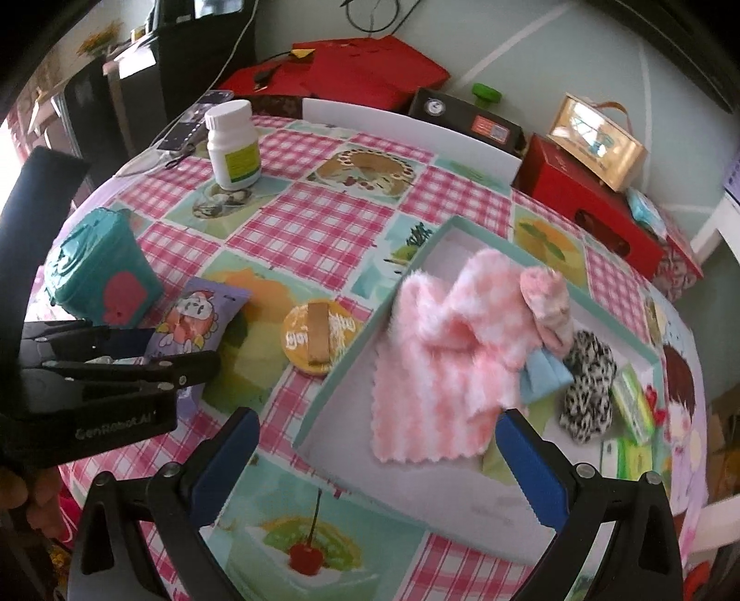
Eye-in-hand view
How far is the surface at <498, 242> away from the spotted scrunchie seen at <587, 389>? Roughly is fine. about 15 cm
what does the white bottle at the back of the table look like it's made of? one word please plastic
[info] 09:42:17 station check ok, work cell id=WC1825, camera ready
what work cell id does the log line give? the work cell id is WC1825.
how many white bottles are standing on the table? there's one white bottle.
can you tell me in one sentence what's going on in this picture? a gripper is held over a table with a colourful patterned cover, where a shallow tray holds a fluffy cloth and some small items, with other odds and ends around it.
